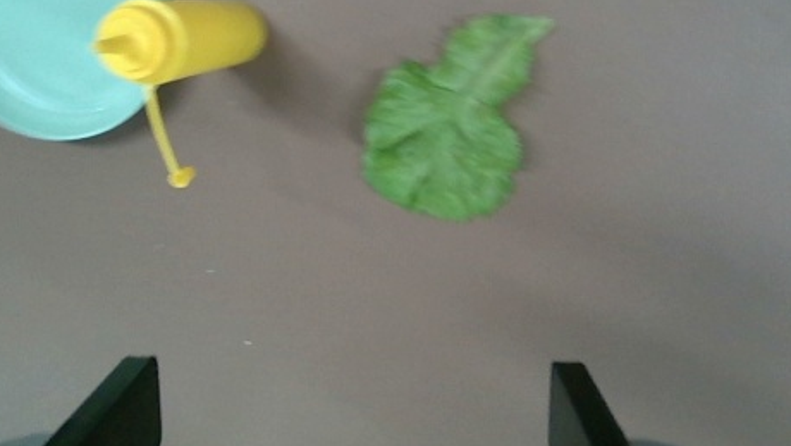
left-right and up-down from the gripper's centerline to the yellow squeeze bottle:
5 inches left, 3 inches up
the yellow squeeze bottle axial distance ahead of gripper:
8 inches
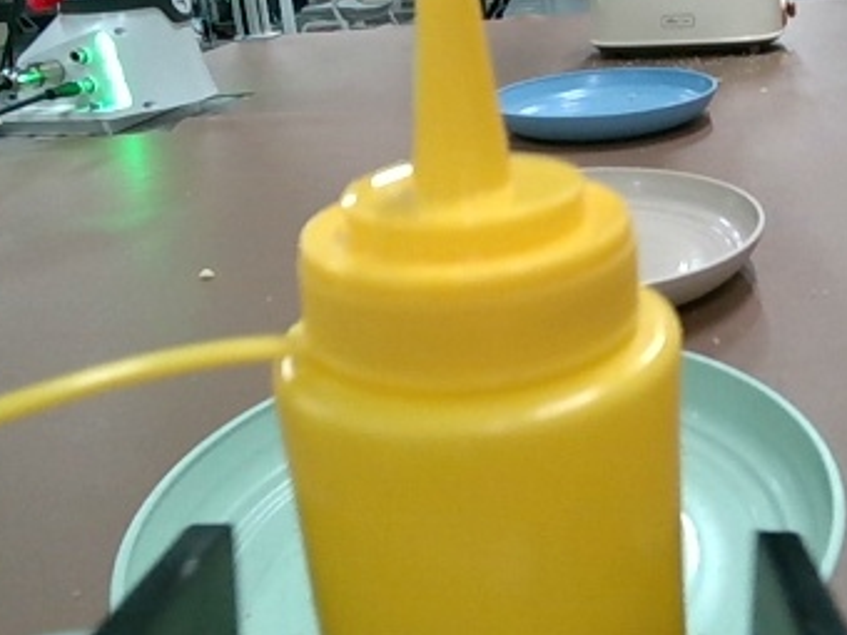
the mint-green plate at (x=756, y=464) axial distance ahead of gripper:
5 inches
